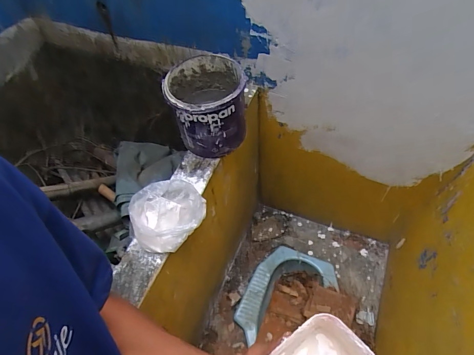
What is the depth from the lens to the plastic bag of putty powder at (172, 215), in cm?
69.2
